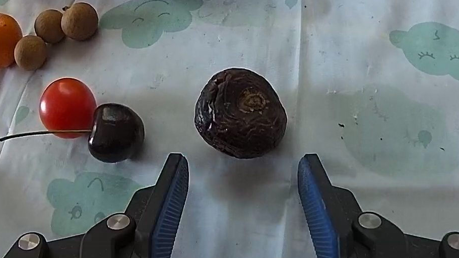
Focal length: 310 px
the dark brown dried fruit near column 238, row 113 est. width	37 mm
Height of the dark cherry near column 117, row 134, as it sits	20 mm
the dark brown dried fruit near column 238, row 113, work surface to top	27 mm
